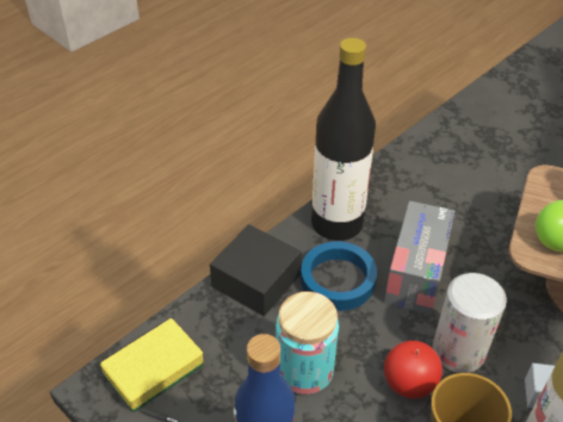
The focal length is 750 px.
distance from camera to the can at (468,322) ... 847 millimetres
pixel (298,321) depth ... 831 millimetres
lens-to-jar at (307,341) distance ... 820 millimetres
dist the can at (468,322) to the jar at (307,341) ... 185 millimetres
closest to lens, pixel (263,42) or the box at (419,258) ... The box at (419,258)
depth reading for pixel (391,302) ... 990 millimetres
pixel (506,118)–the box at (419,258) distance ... 425 millimetres
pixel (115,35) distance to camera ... 2806 millimetres
